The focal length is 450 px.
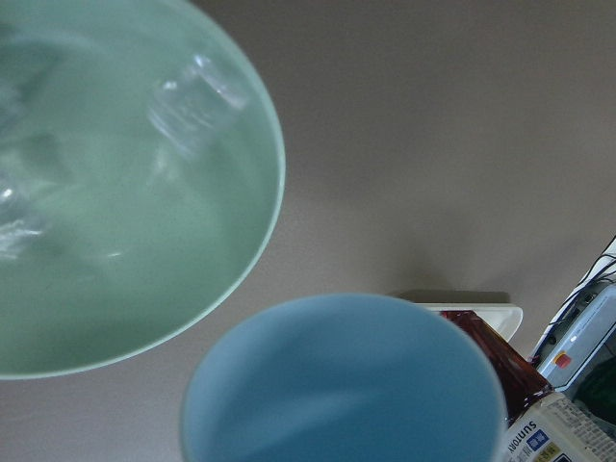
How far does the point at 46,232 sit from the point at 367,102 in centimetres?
15.9

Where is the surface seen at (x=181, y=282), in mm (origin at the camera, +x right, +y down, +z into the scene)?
(-51, 20, 181)

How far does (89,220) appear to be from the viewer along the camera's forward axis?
0.615 ft

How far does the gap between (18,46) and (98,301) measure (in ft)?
0.314

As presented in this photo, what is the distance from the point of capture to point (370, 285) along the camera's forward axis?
0.316 metres

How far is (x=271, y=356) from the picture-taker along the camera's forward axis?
6.54 inches

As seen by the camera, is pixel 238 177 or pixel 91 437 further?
pixel 91 437

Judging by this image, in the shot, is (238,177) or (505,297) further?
(505,297)

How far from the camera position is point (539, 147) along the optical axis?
32.8 centimetres

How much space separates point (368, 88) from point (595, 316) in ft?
1.643

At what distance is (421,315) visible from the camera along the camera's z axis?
0.178 metres

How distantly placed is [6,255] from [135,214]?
5.0 centimetres

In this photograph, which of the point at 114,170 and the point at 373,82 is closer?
the point at 114,170

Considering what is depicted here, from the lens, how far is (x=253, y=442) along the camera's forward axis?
0.509ft

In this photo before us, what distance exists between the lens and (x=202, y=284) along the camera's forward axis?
17.7 centimetres

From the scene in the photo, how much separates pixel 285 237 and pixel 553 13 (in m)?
0.204

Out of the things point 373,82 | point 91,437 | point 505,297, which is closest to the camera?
point 373,82

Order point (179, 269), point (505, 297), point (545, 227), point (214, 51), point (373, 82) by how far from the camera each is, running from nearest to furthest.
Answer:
point (214, 51) → point (179, 269) → point (373, 82) → point (545, 227) → point (505, 297)

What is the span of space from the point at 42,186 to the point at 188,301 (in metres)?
0.072

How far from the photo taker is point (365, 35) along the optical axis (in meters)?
0.208

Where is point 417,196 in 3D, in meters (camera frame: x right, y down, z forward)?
(0.070, -0.024, 0.290)

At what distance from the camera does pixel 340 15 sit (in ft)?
0.647

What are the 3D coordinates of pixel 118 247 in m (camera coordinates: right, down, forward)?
(-0.082, 0.006, 0.193)
